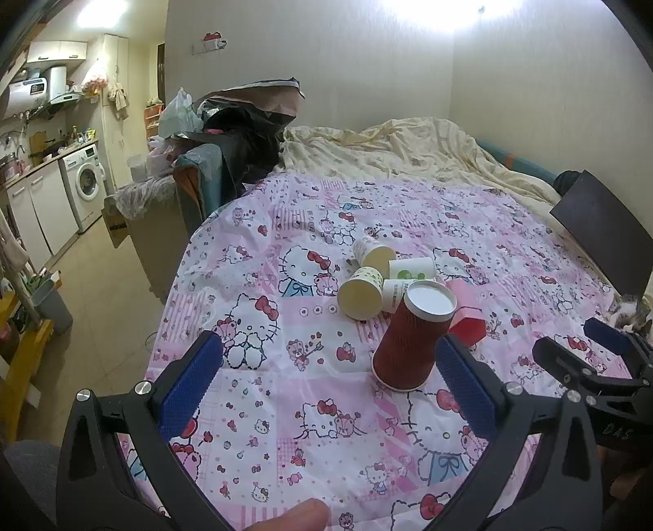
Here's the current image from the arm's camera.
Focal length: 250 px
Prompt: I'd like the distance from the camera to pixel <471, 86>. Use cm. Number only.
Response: 121.2

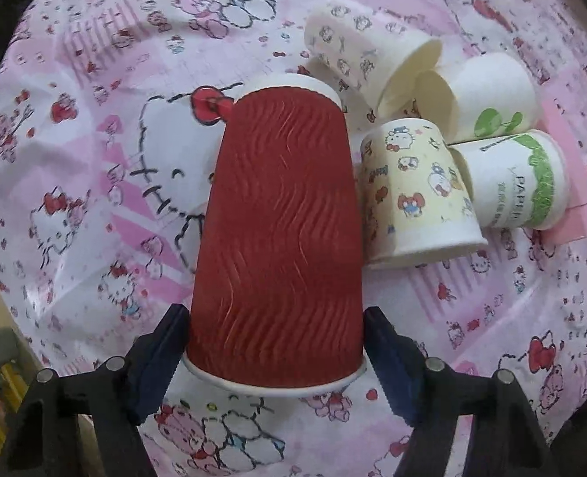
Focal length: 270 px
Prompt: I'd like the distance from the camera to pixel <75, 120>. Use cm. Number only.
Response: 15.8

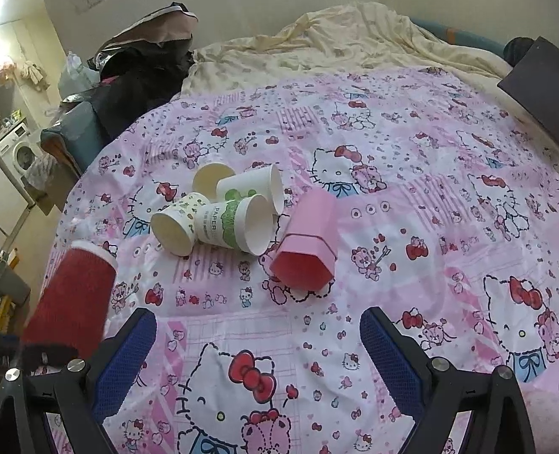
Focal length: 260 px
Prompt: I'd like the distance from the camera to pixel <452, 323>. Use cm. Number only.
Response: 21.4

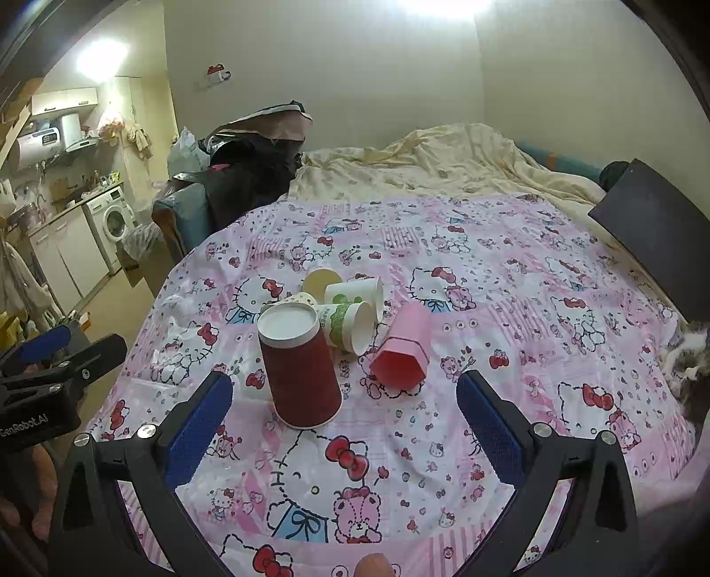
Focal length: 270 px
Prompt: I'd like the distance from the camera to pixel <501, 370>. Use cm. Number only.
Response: 30.5

